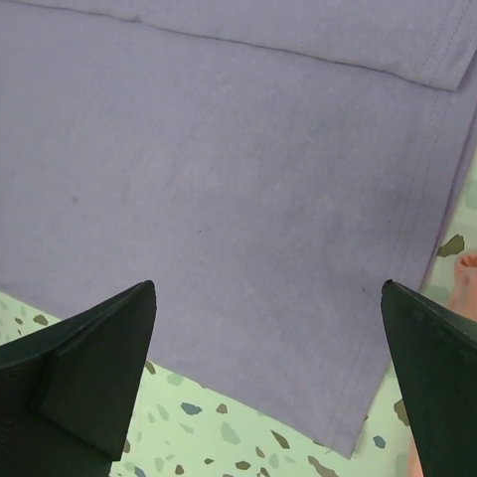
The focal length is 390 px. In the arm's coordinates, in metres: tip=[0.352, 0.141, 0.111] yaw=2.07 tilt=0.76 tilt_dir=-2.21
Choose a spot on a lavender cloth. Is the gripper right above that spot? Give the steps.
Lavender cloth: pixel (266, 181)
Going straight down, the gripper lands at: (328, 243)
Offset right in the picture ≈ -0.040 m
Offset up in the picture ≈ 0.038 m
Picture right, in the arm's axes = (cos(yaw), sin(yaw)) = (cos(2.07), sin(2.07)) = (-0.479, 0.878)
Picture up, in the arm's axes = (-sin(yaw), cos(yaw)) = (-0.878, -0.479)
Move = offset right * picture right + offset up * picture up = -0.040 * (-0.479, 0.878) + 0.038 * (-0.878, -0.479) = (-0.014, -0.053) m
New position = tip + move = (0.352, 0.141) + (-0.014, -0.053) = (0.338, 0.088) m
Length of the move = sqrt((-0.014)^2 + (-0.053)^2) = 0.055 m
Lined up (within 0.02 m)? 0.055 >= 0.02, so no
